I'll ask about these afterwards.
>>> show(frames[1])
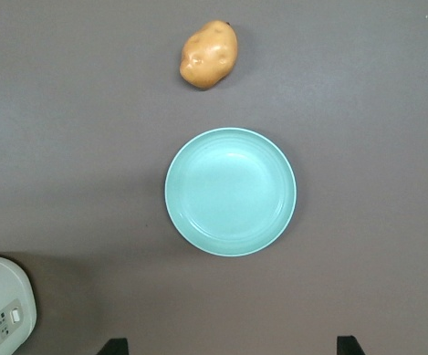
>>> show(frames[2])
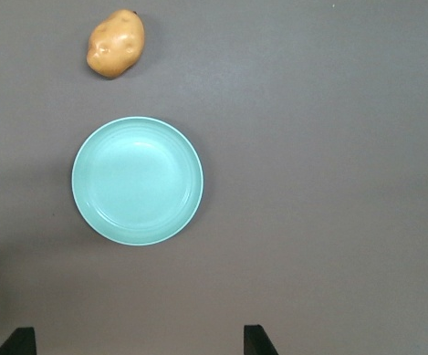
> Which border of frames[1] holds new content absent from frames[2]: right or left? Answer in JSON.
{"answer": "left"}
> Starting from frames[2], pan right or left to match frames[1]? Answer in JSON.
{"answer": "left"}
